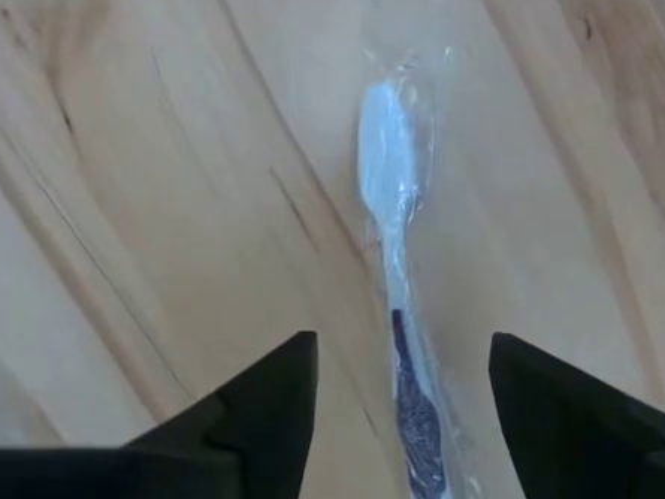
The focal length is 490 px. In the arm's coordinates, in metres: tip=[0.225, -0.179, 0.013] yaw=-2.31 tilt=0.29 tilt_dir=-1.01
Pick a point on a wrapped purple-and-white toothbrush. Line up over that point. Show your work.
Wrapped purple-and-white toothbrush: pixel (401, 298)
Where the gripper would land: (390, 328)
Offset right in the picture ≈ 0.002 m
Offset up in the picture ≈ 0.008 m
Picture right, in the arm's axes = (cos(yaw), sin(yaw)) = (cos(-2.31), sin(-2.31)) = (-0.674, -0.739)
Picture up, in the arm's axes = (-sin(yaw), cos(yaw)) = (0.739, -0.674)
Move = offset right × picture right + offset up × picture up = 0.002 × (-0.674, -0.739) + 0.008 × (0.739, -0.674) = (0.005, -0.007) m
Goal = tip + move = (0.225, -0.179) + (0.005, -0.007) = (0.230, -0.186) m
Length of the move = √(0.005² + (-0.007)²) = 0.009 m
Lined up to begin with (within 0.02 m)? 0.009 < 0.02, so yes
